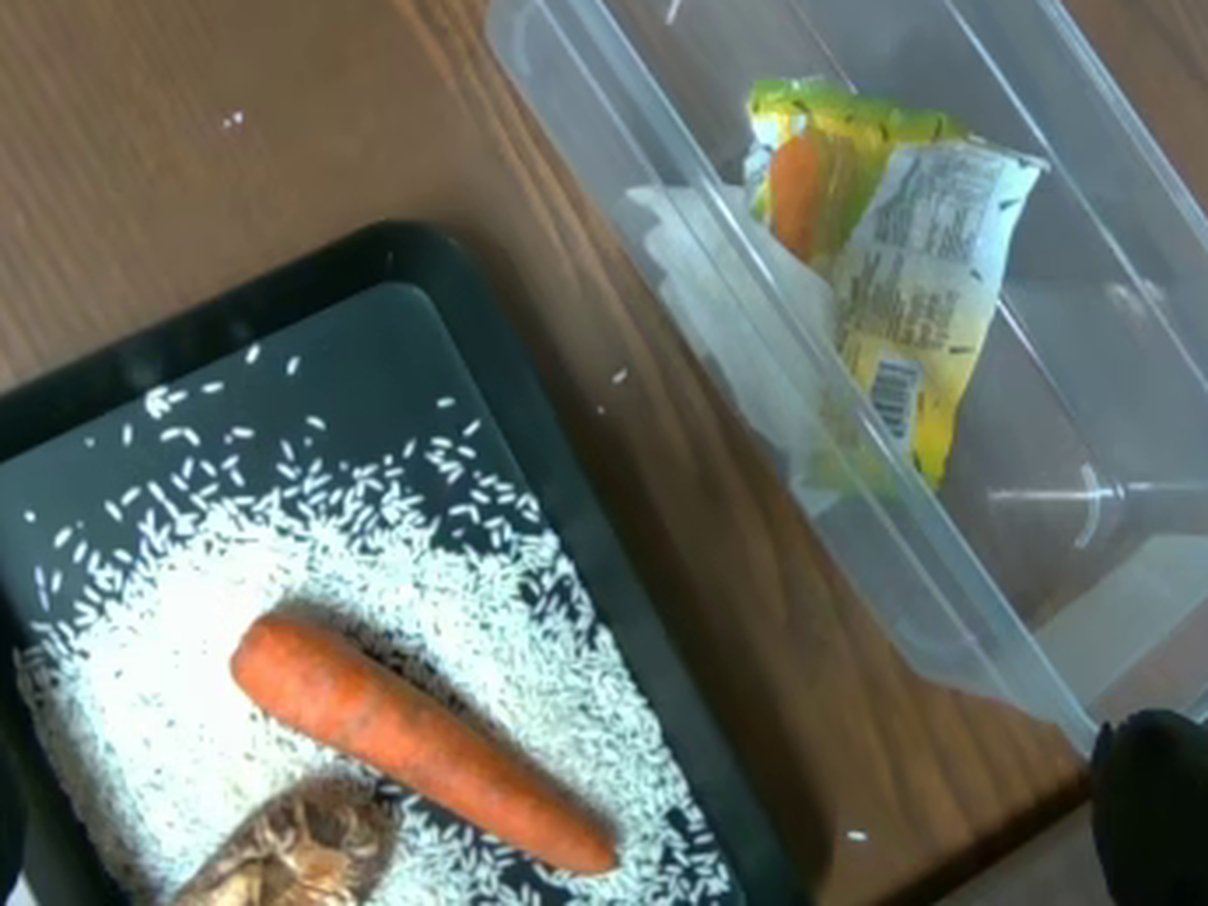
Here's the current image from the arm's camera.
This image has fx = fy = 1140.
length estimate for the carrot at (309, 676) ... 0.13 metres
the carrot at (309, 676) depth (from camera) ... 0.33 metres
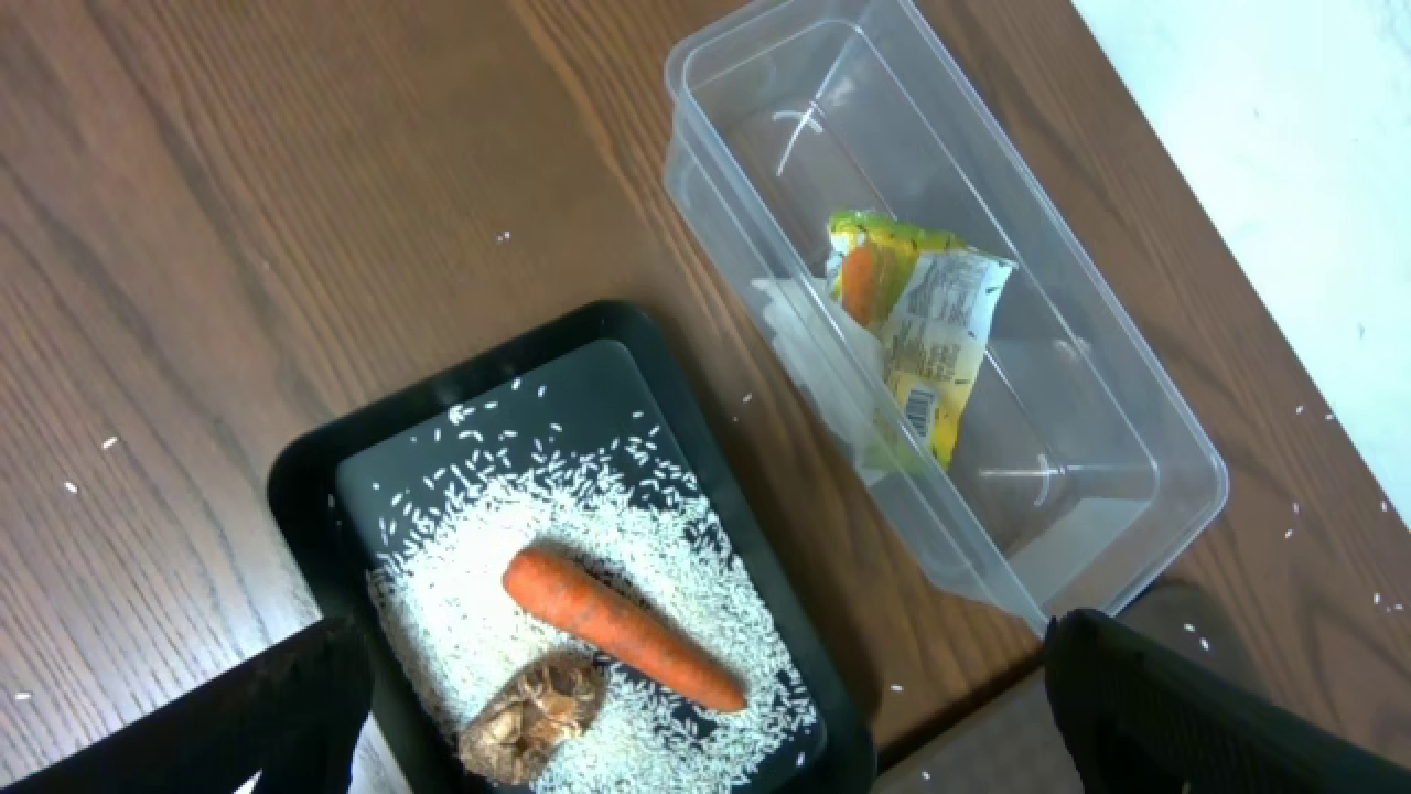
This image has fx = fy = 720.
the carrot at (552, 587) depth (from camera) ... 0.33 metres
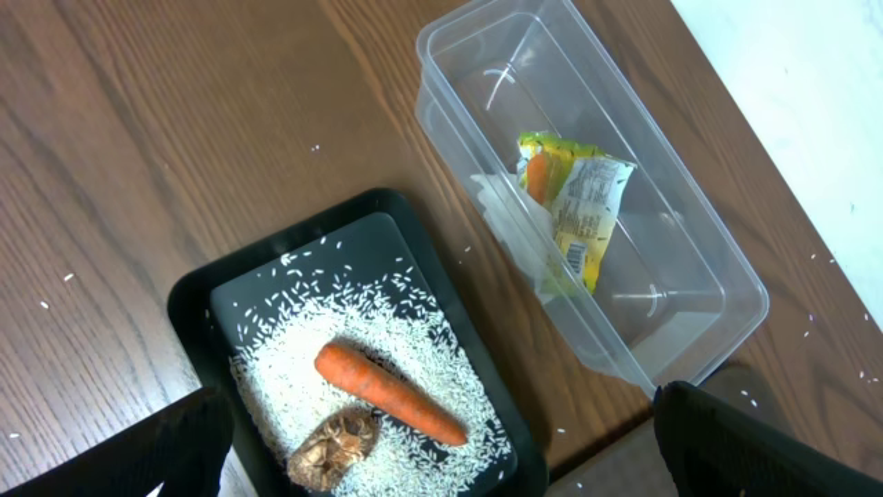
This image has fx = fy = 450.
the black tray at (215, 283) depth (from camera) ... 0.34 metres
